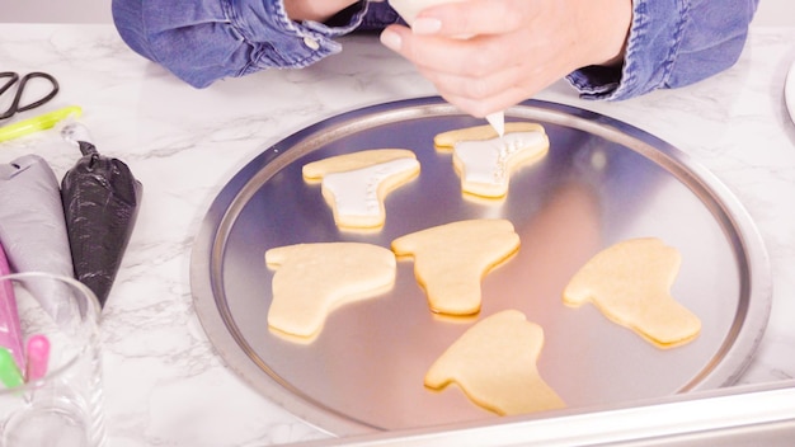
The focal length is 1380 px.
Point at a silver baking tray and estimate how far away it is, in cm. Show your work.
Location: (551, 230)
Edge pixels: (191, 281), (765, 255)
Size in pixels = √((765 − 191)² + (281 − 255)²) = 575 px
Actual size ≈ 39.0 cm
Depth = focal length × actual size ÷ size in pixels = 1380 × 39.0 ÷ 575 = 93.6 cm
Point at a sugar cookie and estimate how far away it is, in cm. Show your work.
Location: (498, 366)
Edge pixels: (445, 352), (561, 399)
Size in pixels = √((561 − 445)² + (399 − 352)²) = 125 px
Actual size ≈ 7.8 cm
Depth = focal length × actual size ÷ size in pixels = 1380 × 7.8 ÷ 125 = 86.1 cm
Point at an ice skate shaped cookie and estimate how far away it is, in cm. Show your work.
Location: (636, 291)
Edge pixels: (588, 260), (700, 330)
Size in pixels = √((700 − 588)² + (330 − 260)²) = 132 px
Actual size ≈ 8.7 cm
Depth = focal length × actual size ÷ size in pixels = 1380 × 8.7 ÷ 132 = 91.0 cm
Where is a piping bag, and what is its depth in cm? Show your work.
Location: (98, 212)
Edge pixels: (81, 125), (103, 305)
Size in pixels = √((103 − 81)² + (305 − 125)²) = 181 px
Actual size ≈ 12.5 cm
Depth = focal length × actual size ÷ size in pixels = 1380 × 12.5 ÷ 181 = 95.3 cm
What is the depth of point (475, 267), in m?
0.926
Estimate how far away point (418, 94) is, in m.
1.125
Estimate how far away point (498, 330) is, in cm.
88.0
